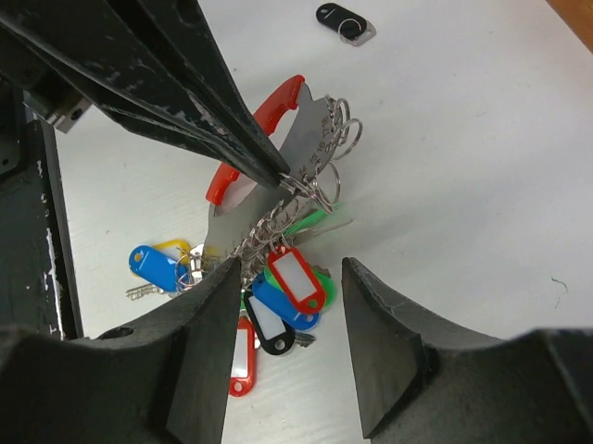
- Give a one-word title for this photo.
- Keys
- Looking down the gripper's axis, how far ahead of the tips is the tags at 292,273? Use a full sentence.
- Only counting the approach direction, the tags at 292,273 are forward of the fingertip plane by 1.4 in.
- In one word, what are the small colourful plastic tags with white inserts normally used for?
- Labelling
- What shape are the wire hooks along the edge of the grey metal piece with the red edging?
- They are curved into loops.
